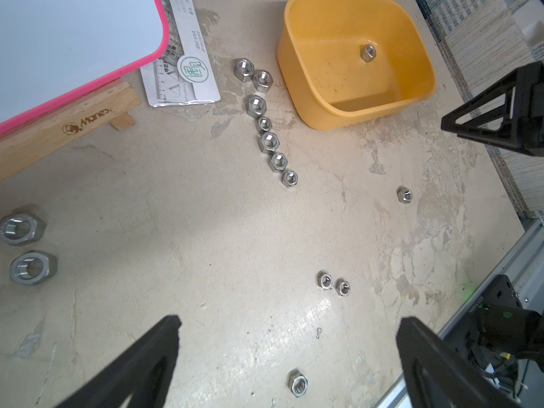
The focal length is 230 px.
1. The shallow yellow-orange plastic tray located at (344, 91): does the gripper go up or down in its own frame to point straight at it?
In the tool frame, the vertical direction toward the shallow yellow-orange plastic tray located at (344, 91) is up.
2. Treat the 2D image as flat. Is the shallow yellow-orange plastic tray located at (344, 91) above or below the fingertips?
The shallow yellow-orange plastic tray located at (344, 91) appears above the fingertips in the 2D image.
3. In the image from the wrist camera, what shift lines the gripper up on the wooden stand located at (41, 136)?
Just 18.4 cm left and 5.1 cm up.
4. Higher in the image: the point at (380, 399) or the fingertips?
The fingertips are higher in the image.
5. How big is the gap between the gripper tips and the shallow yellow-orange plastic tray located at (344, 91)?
The fingertips are 34.6 cm from the shallow yellow-orange plastic tray.
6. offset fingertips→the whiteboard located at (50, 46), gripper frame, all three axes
16.9 cm left, 10.5 cm up and 12.3 cm forward, gripper frame.
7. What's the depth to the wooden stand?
That's 16.5 cm.
